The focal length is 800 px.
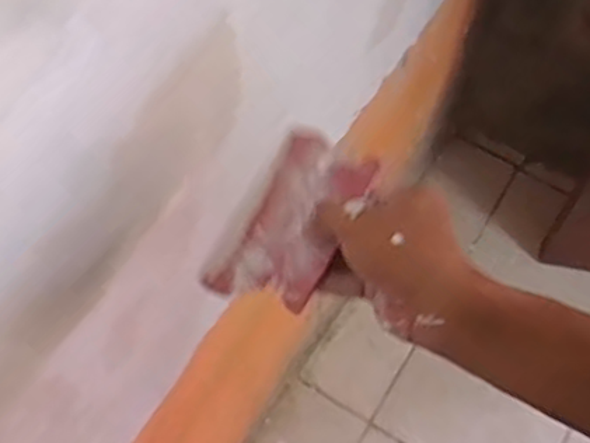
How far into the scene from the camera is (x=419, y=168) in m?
1.411

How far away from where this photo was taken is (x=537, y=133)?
5.660 ft

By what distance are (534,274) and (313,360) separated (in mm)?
456

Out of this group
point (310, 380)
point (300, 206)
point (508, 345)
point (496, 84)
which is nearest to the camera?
point (508, 345)

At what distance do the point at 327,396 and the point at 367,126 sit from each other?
1.643ft

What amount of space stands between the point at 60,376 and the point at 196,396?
378mm

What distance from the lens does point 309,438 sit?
4.622 ft

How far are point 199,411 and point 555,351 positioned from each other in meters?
0.643

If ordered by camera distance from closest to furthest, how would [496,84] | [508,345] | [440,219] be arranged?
[508,345] → [440,219] → [496,84]

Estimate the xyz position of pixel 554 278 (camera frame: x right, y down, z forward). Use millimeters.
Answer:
(500, 109, 1535)

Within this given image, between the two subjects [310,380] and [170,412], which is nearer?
[170,412]

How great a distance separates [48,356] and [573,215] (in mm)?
1125

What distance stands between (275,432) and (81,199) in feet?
3.391

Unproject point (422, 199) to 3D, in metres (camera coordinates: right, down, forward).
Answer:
(0.073, -0.012, 0.456)

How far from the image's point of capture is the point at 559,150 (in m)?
1.731

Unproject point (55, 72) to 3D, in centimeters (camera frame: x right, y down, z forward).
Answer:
(-11.1, -6.9, 37.6)

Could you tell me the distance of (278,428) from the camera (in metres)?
1.410

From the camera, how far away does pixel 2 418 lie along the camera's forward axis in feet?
1.704

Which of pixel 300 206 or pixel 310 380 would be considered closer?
pixel 300 206

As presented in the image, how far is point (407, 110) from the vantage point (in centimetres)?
132.5

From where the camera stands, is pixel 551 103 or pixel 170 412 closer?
pixel 170 412

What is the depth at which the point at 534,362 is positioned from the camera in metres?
0.414

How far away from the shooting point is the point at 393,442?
1.418 metres
